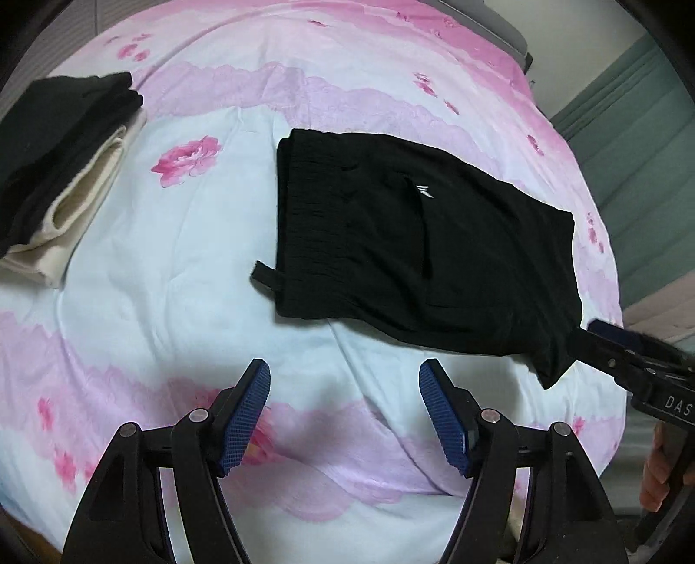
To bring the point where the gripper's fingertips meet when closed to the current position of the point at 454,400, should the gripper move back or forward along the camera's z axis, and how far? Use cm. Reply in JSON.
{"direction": "back", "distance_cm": 5.0}

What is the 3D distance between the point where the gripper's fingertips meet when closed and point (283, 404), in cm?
6.9

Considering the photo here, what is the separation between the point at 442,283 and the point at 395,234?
2.21 inches

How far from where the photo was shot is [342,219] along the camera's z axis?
7.84 inches

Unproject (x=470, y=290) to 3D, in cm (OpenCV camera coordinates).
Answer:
(11.5, -0.4, 22.6)

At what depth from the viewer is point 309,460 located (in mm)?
165

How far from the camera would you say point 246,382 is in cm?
9.1

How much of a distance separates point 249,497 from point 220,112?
0.337 metres

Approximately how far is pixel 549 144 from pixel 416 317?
0.790m

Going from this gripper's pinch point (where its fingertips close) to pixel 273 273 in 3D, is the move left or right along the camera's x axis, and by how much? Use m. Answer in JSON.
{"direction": "left", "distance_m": 0.047}

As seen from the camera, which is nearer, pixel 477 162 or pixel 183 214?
pixel 183 214

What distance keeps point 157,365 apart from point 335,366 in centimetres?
12.6

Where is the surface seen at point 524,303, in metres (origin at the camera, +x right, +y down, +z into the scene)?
(0.208, 0.010, 0.259)

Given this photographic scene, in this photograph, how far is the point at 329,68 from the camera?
26.6cm

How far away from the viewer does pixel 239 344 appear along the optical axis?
0.165 m

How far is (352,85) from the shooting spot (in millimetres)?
267

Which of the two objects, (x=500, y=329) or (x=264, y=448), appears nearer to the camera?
(x=264, y=448)

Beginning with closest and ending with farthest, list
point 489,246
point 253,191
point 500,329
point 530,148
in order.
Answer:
1. point 253,191
2. point 500,329
3. point 489,246
4. point 530,148

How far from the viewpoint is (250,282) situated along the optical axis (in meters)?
0.175

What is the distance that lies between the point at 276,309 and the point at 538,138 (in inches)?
30.81

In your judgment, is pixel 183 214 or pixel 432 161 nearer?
pixel 183 214

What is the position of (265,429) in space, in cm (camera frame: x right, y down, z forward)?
(-5.5, 9.3, 16.3)

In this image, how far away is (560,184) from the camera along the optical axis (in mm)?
435

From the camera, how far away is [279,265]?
0.594 ft

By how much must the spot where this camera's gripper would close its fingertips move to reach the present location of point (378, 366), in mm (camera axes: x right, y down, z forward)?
(26, 20, 65)

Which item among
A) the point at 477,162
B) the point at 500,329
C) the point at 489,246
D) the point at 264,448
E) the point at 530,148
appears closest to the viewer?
the point at 264,448

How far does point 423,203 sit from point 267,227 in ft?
0.441
